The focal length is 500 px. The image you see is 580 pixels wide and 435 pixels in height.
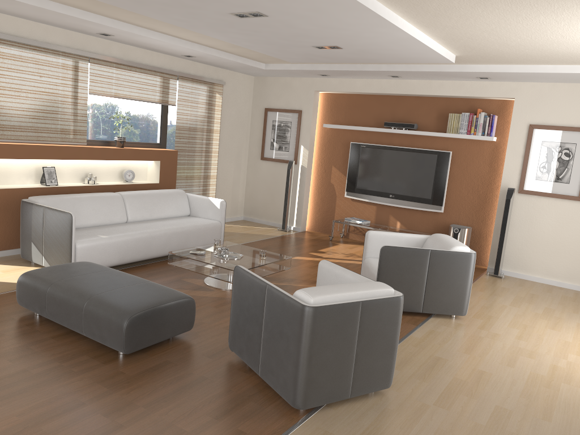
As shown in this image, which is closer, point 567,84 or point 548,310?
point 548,310

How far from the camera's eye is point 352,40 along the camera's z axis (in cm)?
479

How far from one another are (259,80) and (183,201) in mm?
2972

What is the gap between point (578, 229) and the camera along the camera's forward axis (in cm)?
621

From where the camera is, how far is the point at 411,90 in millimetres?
7193

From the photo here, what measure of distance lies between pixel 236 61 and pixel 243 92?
1475 mm

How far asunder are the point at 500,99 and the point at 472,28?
289cm

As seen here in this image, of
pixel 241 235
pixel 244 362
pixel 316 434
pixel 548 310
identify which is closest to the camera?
pixel 316 434

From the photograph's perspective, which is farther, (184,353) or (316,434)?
(184,353)

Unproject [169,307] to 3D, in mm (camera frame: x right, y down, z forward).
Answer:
(-850, 631, 3529)

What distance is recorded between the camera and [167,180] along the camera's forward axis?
724cm

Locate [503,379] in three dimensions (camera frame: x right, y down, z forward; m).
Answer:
(1.51, 1.15, 3.56)

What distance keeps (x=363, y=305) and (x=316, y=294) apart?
31cm

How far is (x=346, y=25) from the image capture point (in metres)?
4.18

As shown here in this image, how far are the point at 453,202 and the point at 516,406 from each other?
4.40 m

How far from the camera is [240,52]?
22.1 ft

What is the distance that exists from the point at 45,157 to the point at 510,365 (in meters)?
5.10

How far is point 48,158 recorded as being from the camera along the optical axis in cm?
567

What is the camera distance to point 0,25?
5.10 m

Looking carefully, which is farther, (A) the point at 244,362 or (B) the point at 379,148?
(B) the point at 379,148

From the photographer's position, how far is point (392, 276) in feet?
15.1

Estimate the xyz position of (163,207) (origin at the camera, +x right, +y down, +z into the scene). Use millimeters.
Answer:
(-1620, -127, 6427)

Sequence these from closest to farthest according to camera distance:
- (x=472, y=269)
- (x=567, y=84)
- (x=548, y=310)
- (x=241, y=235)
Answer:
(x=472, y=269) < (x=548, y=310) < (x=567, y=84) < (x=241, y=235)
